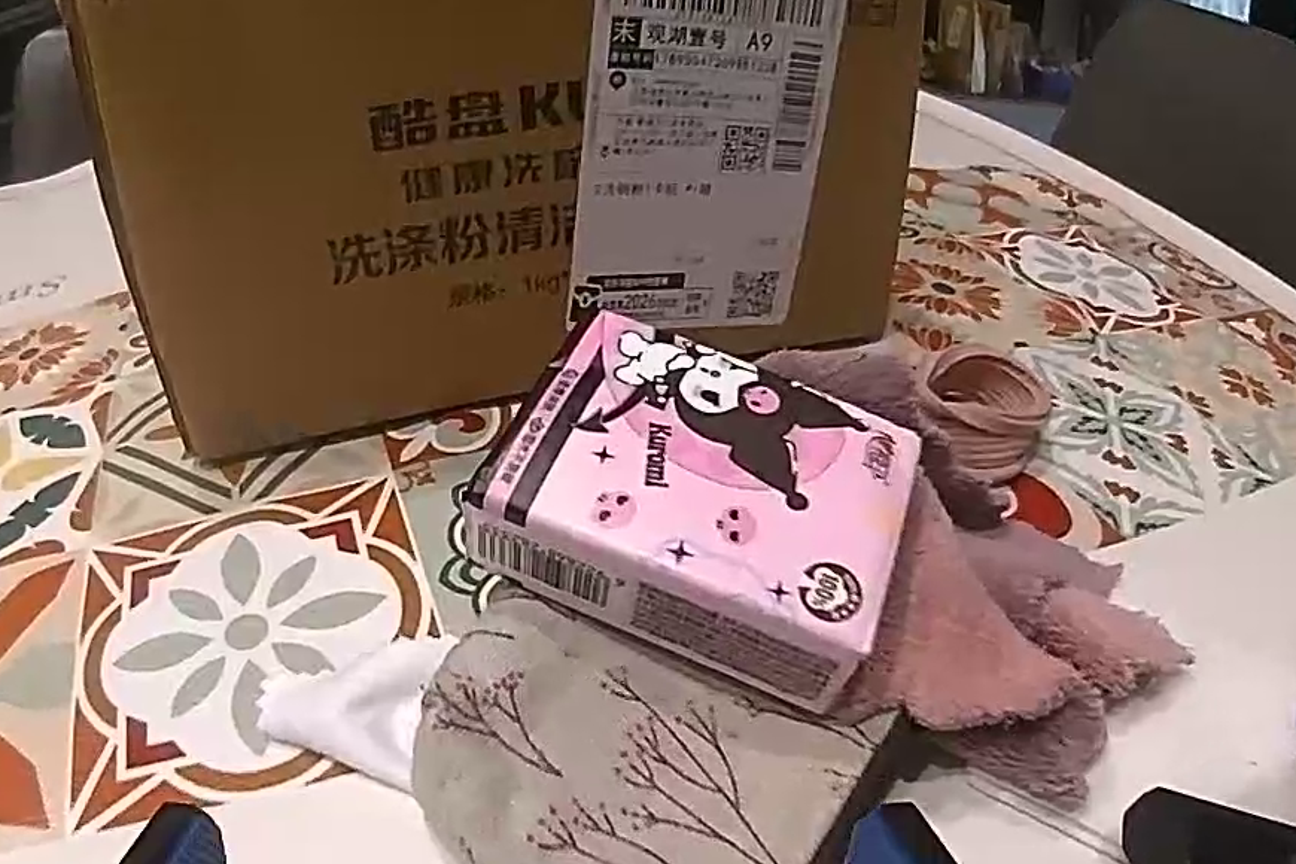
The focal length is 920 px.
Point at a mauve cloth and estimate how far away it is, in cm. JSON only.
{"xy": [1006, 648], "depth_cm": 15.4}
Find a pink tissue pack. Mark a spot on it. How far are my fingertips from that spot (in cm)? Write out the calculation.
Where the fingertips would meet: pixel (534, 808), depth: about 13.1 cm
Pink tissue pack: pixel (666, 487), depth: about 14.9 cm
Forward = object depth - fingertip depth = 14.9 - 13.1 = 1.8 cm
Right of the fingertips: about 2.2 cm
Down from the fingertips: about -4.8 cm
Total distance = sqrt(forward^2 + right^2 + down^2) = sqrt(1.8^2 + 2.2^2 + (-4.8)^2) = 5.6 cm
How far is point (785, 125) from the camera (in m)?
0.23
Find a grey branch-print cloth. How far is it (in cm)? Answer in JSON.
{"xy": [650, 817], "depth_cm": 14.8}
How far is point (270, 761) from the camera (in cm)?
17.9
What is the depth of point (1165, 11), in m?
0.43
